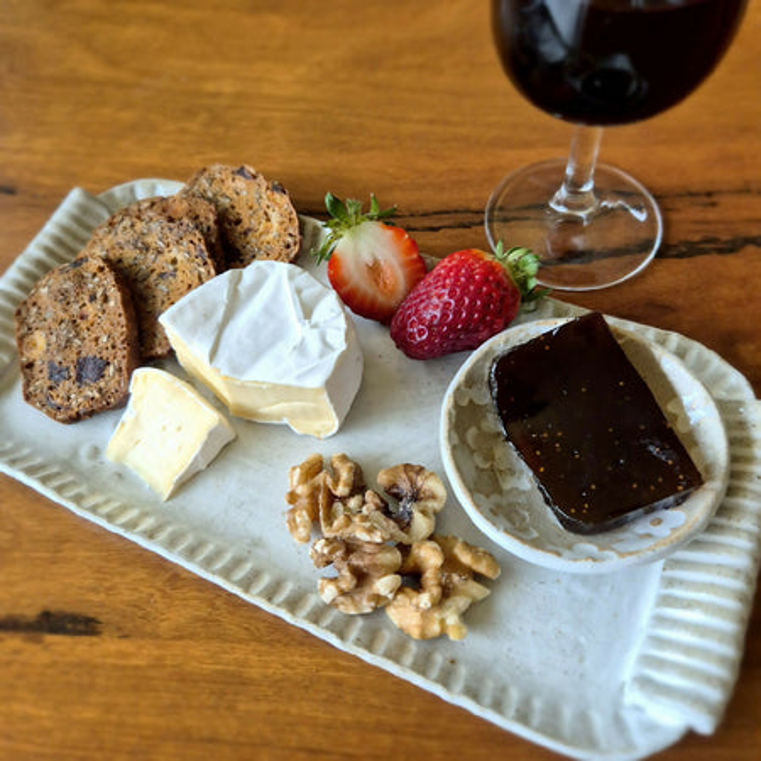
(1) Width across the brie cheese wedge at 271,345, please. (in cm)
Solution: 6.7 cm
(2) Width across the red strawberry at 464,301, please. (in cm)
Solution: 3.1 cm
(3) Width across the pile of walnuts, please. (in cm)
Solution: 7.3 cm
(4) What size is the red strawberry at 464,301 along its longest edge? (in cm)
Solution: 5.6 cm
